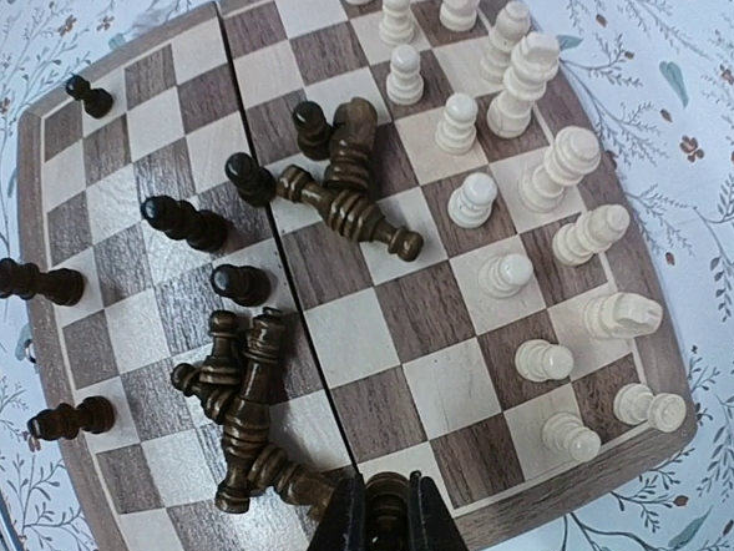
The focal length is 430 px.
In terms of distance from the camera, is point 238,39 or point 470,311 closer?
point 470,311

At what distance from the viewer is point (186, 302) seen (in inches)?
6.40

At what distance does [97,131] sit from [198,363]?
0.428 feet

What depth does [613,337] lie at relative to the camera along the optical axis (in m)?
0.14

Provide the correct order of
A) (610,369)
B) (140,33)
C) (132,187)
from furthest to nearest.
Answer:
(140,33) → (132,187) → (610,369)

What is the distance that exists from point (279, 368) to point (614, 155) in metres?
0.19

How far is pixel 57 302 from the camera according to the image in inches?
6.19

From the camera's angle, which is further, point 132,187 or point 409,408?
point 132,187

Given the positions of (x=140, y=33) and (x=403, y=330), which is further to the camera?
(x=140, y=33)

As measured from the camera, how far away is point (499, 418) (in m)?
0.15

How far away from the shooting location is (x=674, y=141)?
18.1 centimetres

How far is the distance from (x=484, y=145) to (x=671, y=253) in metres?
0.11

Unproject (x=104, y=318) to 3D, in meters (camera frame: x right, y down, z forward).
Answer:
(-0.118, 0.019, 0.165)

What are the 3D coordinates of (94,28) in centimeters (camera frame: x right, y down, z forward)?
(-19.4, -17.4, 22.3)

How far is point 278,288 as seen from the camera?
16.0 centimetres

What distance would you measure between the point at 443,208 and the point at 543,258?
0.04 m

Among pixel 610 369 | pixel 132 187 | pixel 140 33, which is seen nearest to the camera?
pixel 610 369

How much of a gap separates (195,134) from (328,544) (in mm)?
170

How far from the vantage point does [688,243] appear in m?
0.17

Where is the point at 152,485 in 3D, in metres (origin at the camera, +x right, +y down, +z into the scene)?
(-0.094, 0.091, 0.153)

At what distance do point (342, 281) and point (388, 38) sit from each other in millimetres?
109

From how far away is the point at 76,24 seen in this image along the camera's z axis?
22.6 cm

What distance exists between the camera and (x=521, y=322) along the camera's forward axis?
0.497ft
